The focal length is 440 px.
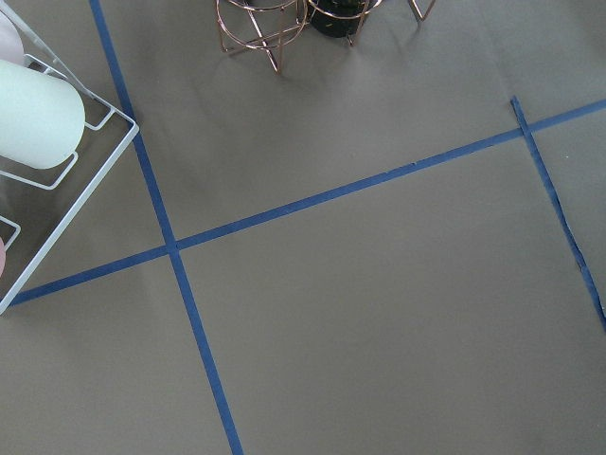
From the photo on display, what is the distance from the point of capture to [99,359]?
0.419m

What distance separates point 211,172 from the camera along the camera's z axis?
0.452m

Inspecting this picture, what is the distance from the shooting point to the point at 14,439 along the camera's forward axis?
0.404 m

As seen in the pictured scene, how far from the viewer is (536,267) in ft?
1.538

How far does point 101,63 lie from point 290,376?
1.224 ft

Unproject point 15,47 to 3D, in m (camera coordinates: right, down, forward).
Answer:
(-0.223, -0.141, 0.340)

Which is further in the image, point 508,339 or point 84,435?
point 508,339

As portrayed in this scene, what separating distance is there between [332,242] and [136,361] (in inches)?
8.80

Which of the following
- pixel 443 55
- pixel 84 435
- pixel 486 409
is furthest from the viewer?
pixel 443 55

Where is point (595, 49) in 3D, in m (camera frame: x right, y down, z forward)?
(0.339, -0.210, 0.509)

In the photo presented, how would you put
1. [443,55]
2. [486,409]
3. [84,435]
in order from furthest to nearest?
[443,55], [486,409], [84,435]

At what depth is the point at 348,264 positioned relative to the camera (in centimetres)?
45.2

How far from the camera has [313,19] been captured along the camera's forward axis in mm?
469

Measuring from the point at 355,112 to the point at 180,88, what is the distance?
186 mm

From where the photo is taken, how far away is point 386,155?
1.545ft

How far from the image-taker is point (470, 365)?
0.449 m

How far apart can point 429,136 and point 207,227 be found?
0.837ft

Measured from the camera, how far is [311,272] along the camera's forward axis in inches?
17.63

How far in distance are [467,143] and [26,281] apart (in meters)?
0.471

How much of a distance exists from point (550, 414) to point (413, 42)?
0.421 meters

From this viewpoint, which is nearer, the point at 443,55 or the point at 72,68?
the point at 72,68

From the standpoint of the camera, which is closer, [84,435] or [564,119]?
[84,435]

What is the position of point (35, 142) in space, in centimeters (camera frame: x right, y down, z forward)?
(-20.1, -6.6, 33.0)
